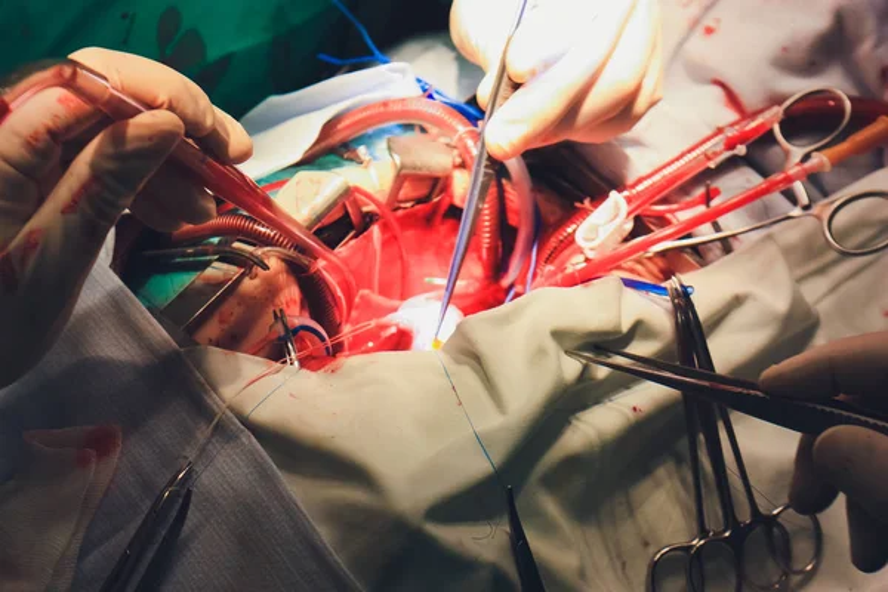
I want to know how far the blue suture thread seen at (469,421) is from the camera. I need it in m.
0.357

